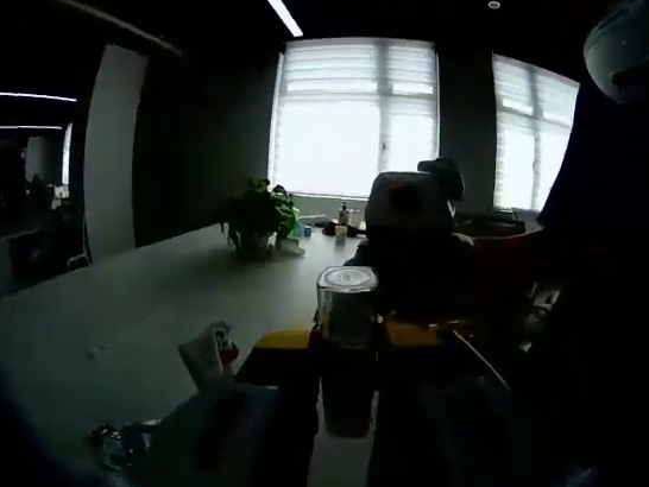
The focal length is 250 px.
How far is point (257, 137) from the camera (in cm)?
253.9
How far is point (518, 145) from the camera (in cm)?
220.8
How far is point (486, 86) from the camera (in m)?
2.152
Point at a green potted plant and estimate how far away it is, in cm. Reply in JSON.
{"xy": [260, 215], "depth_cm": 104.2}
